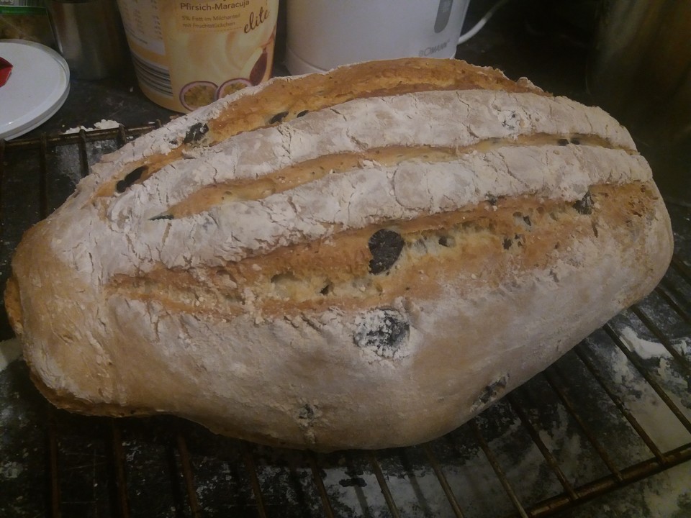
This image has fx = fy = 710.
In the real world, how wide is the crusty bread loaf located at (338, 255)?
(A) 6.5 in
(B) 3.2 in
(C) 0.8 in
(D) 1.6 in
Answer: A
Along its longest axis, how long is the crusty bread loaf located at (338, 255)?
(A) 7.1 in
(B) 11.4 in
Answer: B
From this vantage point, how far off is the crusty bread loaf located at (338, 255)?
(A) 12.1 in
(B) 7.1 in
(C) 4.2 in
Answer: A
